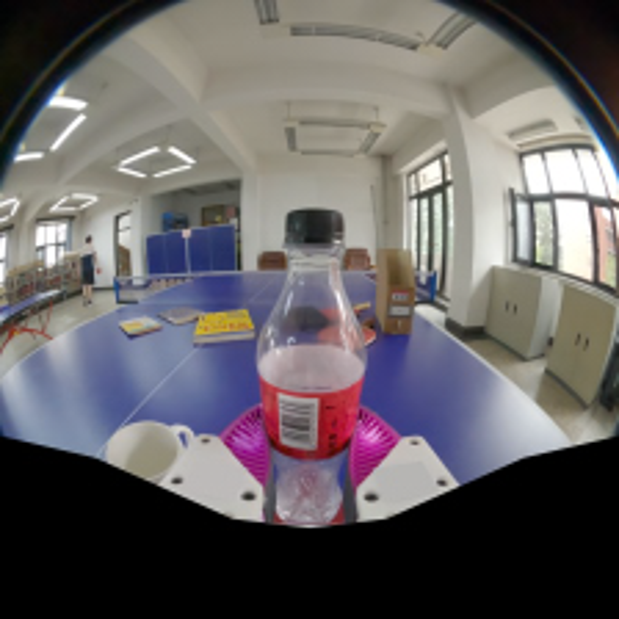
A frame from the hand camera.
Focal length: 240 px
The surface at (183, 332) appears at a camera distance of 28.0 in.
In camera coordinates, the surface at (471, 252) has a depth of 95.5 in.
Along the camera's viewing axis, the surface at (252, 349) is 24.0 in out.
The scene depth at the surface at (178, 341) is 25.4 in.
Between the surface at (128, 377) and the surface at (205, 186), the greater distance from the camera belongs to the surface at (205, 186).
The distance between the camera and the surface at (415, 164) comes out to 173.1 in.
